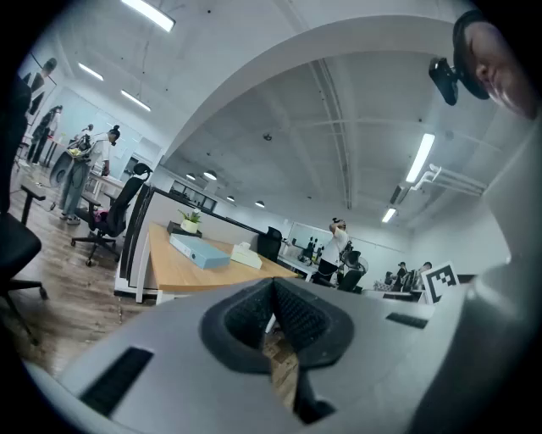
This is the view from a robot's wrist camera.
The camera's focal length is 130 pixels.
In this picture, how far from the camera is the blue box at (200, 251)?

0.61 meters, roughly.

What is the direct line distance between the blue box at (200, 251) and the surface at (362, 156)?

Close to 3.58 meters.

Less than 1 meter between the lens and the surface at (241, 107)? True or false?

false

How far back from the lens is the surface at (378, 242)?

It's roughly 4.12 meters from the lens.

